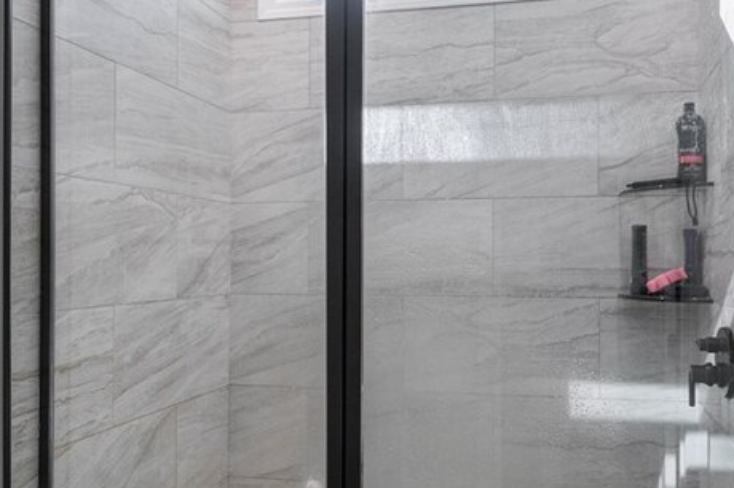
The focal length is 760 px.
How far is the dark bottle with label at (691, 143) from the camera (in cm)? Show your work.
Edge pixels: (691, 101), (691, 184)
Actual span: about 14.6 cm
Apparent span = 184 - 101 = 83 px
Distance = focal length * actual span / apparent span = 760 * 14.6 / 83 = 133.7 cm
